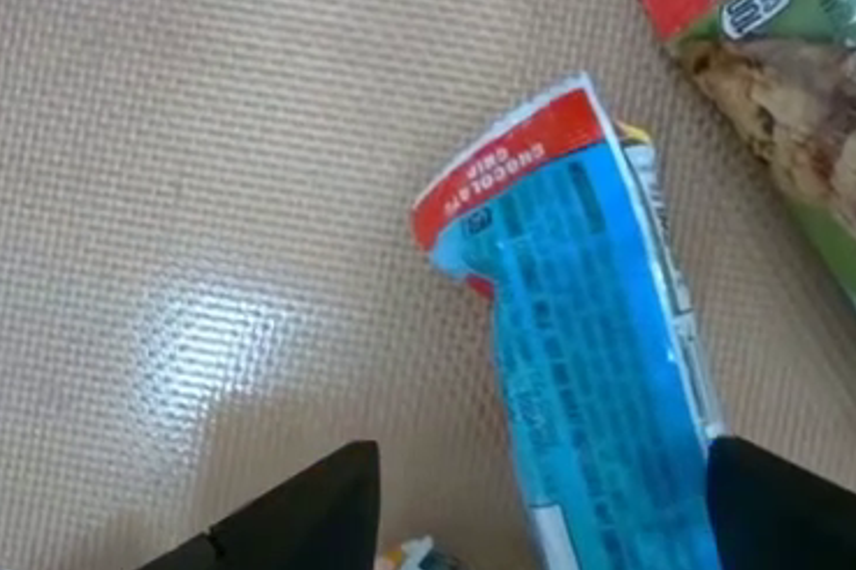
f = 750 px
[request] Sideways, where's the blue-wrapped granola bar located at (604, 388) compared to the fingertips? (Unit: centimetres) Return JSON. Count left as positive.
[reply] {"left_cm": -0.8}
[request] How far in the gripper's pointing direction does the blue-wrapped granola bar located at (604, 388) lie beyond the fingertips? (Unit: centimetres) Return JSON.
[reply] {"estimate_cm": 0.7}
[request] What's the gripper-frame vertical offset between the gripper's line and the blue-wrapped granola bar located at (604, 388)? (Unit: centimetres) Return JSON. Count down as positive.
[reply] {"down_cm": -1.1}
